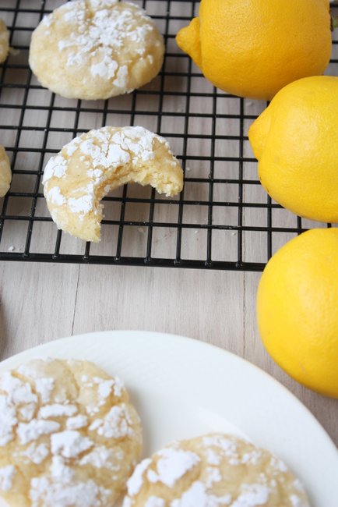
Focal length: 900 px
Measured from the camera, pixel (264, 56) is fifteen inches away.
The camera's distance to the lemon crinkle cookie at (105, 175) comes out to fifteen inches.
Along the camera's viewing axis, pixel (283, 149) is fourteen inches out.
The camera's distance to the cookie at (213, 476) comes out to thirteen inches.
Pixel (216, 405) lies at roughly fourteen inches from the camera.
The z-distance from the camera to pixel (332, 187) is fourteen inches.
